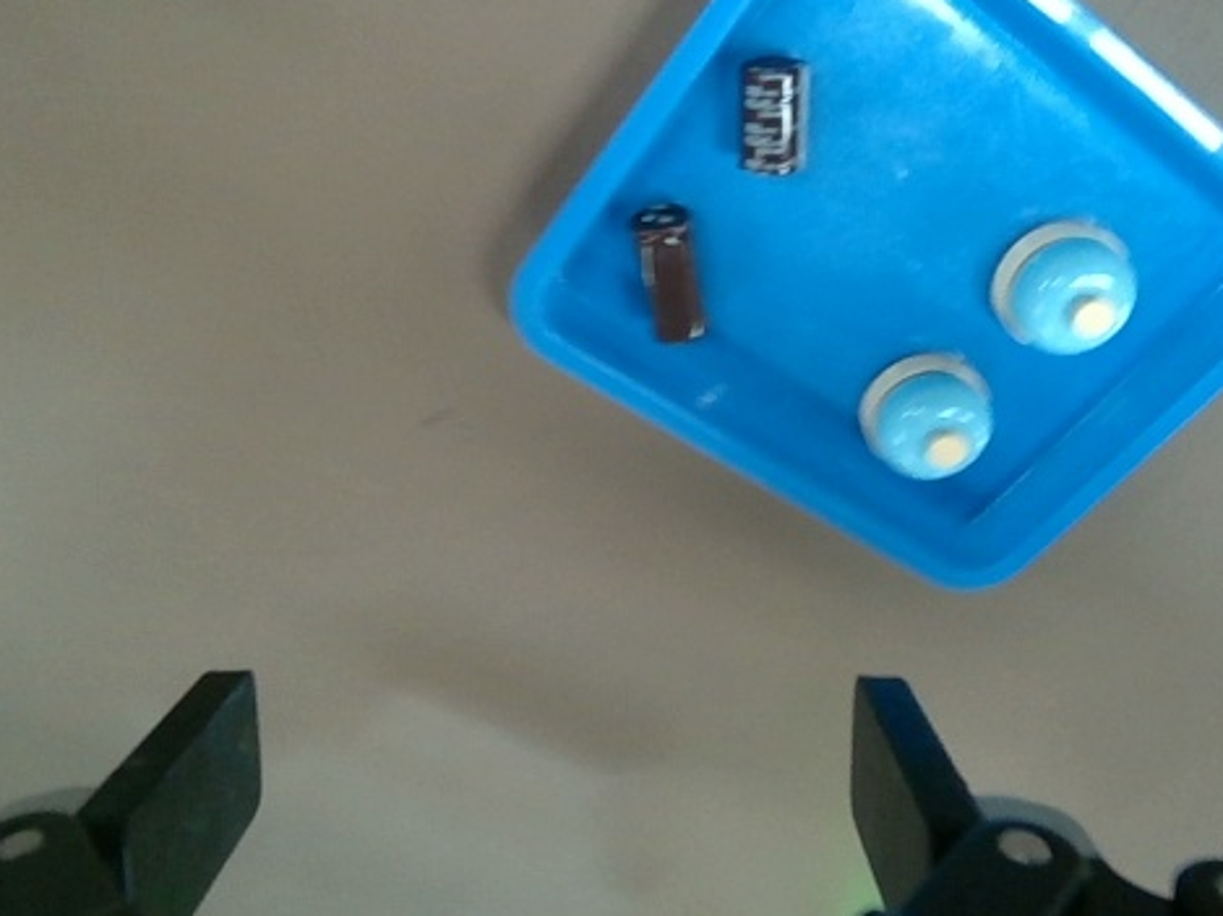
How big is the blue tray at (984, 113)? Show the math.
Actual span ≈ 26.2 cm
Opposite edges: (731, 464), (1110, 30)
Apparent span = √((1110 − 731)² + (464 − 30)²) = 576 px
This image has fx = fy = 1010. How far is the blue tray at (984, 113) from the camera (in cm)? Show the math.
Distance = focal length × actual span / apparent span = 1010 × 26.2 / 576 = 45.9 cm
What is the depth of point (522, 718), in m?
0.646
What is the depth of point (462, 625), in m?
0.605
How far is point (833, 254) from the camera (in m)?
0.496
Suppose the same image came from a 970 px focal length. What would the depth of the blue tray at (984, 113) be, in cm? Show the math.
Distance = focal length × actual span / apparent span = 970 × 26.2 / 576 = 44.1 cm
